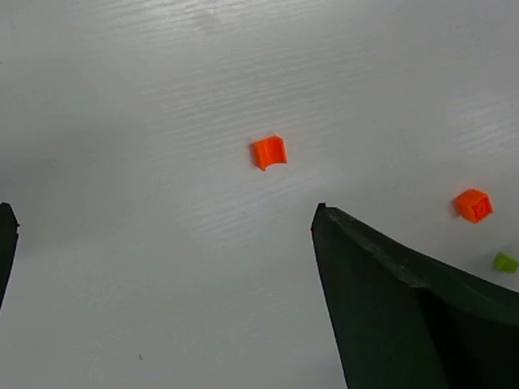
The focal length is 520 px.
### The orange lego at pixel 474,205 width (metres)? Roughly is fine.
0.02 metres

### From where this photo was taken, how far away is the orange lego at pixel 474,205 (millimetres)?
350 millimetres

